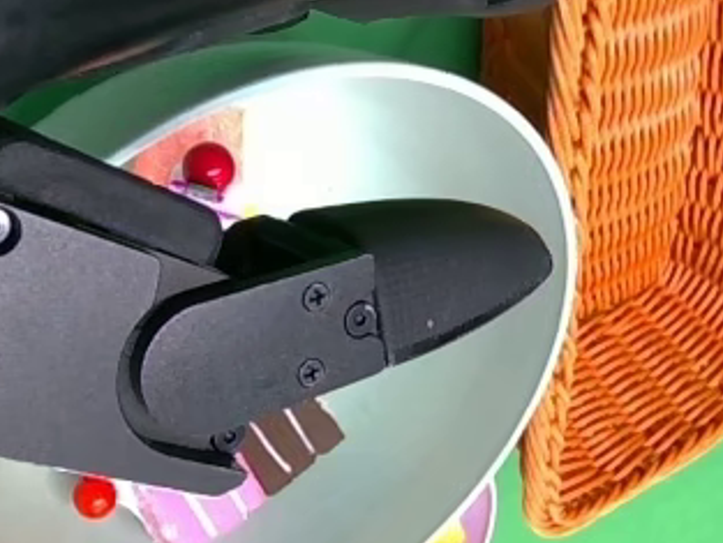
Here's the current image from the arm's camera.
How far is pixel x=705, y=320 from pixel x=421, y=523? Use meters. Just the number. 0.21
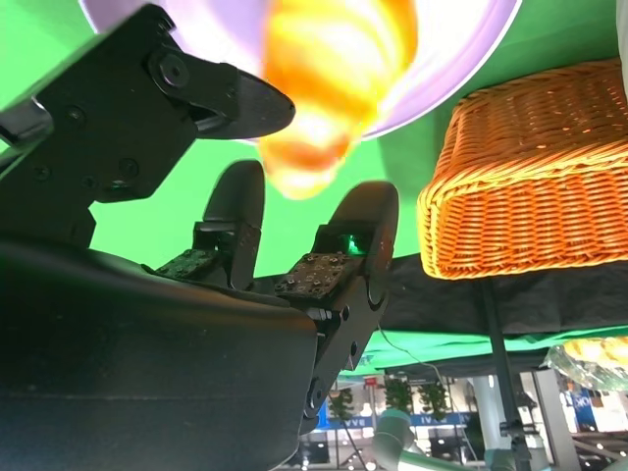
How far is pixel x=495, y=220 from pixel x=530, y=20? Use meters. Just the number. 0.18
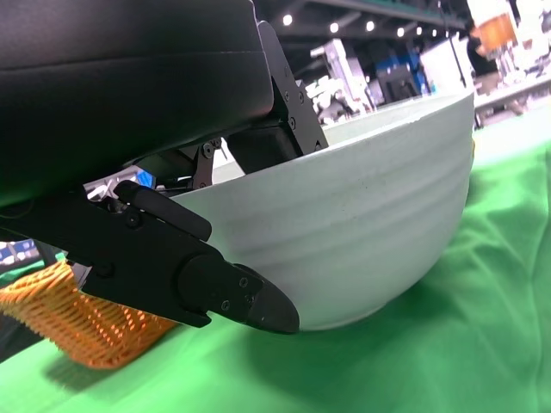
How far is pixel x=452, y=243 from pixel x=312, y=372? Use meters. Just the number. 0.13
